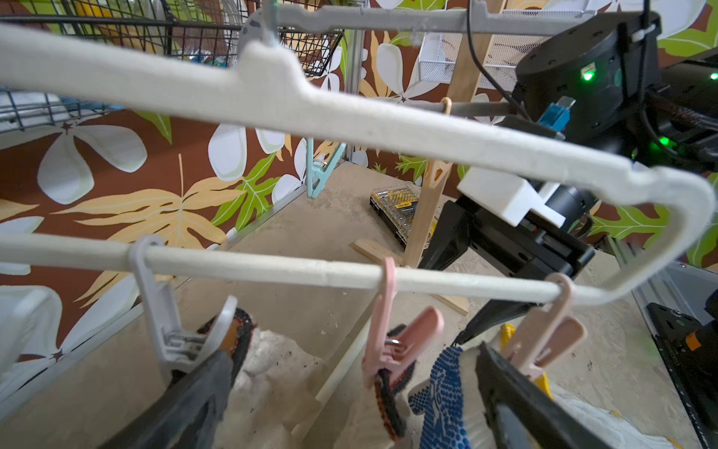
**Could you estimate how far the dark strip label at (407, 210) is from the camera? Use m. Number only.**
0.536

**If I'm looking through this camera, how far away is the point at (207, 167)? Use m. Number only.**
0.414

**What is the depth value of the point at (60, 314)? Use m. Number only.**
0.303

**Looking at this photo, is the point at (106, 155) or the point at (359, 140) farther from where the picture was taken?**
point at (106, 155)

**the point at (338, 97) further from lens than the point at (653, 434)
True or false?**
false

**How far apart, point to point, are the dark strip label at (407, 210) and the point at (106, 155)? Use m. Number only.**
0.470

